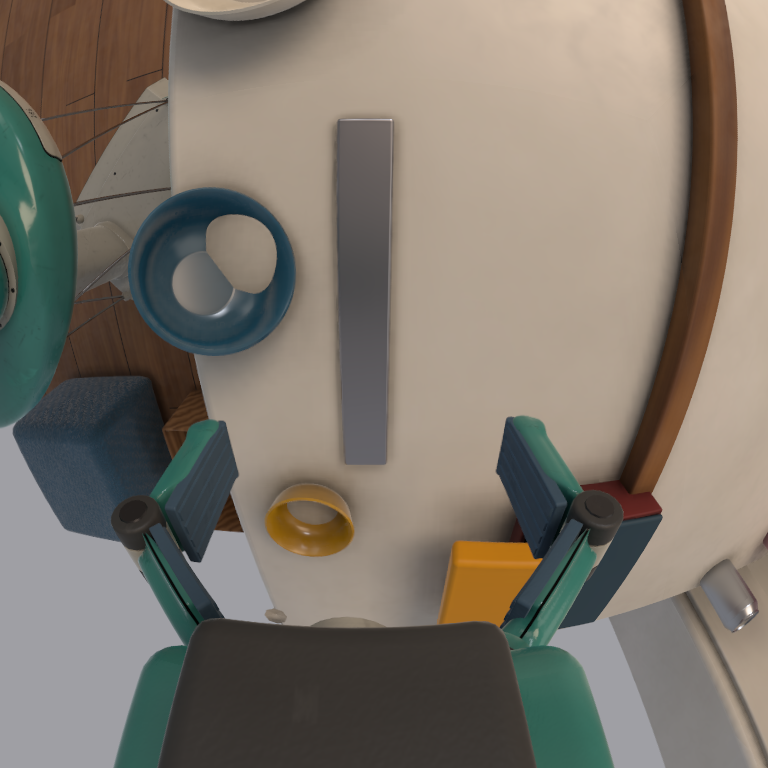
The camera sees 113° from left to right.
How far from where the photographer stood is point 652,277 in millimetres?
215

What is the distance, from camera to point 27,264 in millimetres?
274

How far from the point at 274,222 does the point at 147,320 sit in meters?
0.086

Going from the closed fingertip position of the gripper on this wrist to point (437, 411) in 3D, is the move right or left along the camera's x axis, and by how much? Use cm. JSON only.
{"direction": "right", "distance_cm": 4.2}

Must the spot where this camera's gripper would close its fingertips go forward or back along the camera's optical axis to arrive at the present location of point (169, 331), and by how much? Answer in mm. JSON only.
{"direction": "forward", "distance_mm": 45}

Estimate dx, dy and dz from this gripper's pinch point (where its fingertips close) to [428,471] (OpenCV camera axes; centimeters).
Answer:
(3.9, 4.2, 14.6)

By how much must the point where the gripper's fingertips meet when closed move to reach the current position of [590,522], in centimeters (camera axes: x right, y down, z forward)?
(5.8, 1.2, -5.1)

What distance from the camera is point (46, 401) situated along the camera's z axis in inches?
40.61

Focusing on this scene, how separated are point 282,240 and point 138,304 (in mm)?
85

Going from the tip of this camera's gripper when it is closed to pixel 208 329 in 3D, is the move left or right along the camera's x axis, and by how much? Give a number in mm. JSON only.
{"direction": "left", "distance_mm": 92}

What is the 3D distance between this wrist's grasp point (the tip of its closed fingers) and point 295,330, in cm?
11.8

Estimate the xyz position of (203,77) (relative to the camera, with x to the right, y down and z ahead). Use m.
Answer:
(-0.101, -0.172, 0.154)

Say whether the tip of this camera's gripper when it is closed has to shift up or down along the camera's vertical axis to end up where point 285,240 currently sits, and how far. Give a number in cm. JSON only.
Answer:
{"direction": "up", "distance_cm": 10.1}

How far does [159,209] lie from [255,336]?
8.3 centimetres

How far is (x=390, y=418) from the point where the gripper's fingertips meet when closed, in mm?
124

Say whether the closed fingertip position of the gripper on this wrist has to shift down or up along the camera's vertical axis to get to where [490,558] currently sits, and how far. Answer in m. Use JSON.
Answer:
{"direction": "down", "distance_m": 0.100}

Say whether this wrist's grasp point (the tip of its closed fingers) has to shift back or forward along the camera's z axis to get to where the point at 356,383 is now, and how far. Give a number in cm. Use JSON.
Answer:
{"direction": "forward", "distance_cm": 10.5}

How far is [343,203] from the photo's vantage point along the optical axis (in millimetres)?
191

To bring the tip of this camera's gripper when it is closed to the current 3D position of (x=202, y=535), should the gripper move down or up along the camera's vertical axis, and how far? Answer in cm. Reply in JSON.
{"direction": "down", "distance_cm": 2.4}

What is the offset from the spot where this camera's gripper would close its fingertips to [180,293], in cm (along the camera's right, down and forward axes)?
(-10.8, -7.3, 6.0)
